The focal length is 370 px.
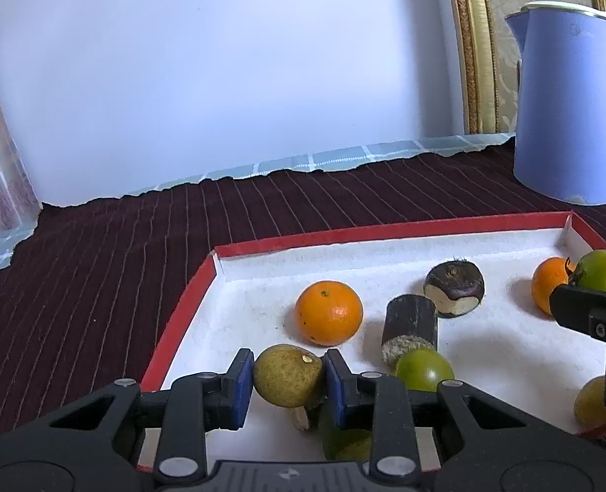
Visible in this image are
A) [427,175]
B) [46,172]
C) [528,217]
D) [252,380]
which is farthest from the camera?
[46,172]

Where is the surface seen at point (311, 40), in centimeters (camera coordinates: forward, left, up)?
(72.3, -2.2, 44.9)

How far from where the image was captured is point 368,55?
0.727m

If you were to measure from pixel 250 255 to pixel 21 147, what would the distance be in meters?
1.054

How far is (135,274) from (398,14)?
0.726 m

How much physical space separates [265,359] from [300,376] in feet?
0.054

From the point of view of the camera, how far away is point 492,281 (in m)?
0.256

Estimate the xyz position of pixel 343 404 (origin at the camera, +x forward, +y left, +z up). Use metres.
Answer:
(0.098, -0.012, -0.045)

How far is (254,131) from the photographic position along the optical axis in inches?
33.08

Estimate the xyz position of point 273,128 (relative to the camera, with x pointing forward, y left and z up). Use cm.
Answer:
(83.4, 6.6, 27.4)

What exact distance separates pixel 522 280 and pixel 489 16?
607mm

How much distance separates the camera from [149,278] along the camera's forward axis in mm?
342

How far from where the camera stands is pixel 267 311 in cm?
27.1

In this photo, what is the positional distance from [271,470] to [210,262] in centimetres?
24.1

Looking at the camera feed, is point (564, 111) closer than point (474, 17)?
Yes

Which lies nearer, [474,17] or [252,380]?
[252,380]

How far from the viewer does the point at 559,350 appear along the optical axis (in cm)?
18.9

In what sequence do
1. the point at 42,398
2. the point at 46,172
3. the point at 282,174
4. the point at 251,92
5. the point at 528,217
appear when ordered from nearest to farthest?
the point at 42,398 → the point at 528,217 → the point at 282,174 → the point at 251,92 → the point at 46,172

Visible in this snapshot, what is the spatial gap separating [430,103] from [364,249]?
2.065 ft

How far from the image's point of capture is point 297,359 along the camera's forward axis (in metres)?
0.138

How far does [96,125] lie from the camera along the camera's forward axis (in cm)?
84.2

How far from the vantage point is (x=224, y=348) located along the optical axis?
244mm

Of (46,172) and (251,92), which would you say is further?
(46,172)
